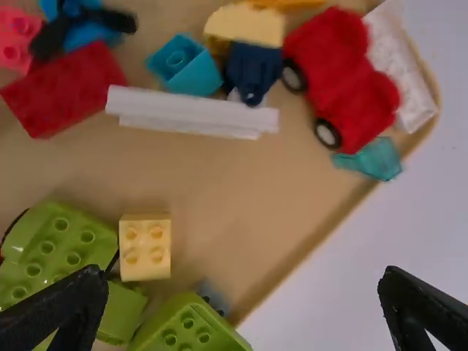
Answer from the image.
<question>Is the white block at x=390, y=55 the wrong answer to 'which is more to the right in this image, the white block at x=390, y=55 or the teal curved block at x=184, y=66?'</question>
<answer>no</answer>
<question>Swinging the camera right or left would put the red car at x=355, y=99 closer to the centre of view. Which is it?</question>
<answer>right</answer>
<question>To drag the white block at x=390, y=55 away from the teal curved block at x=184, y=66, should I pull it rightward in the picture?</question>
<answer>yes</answer>
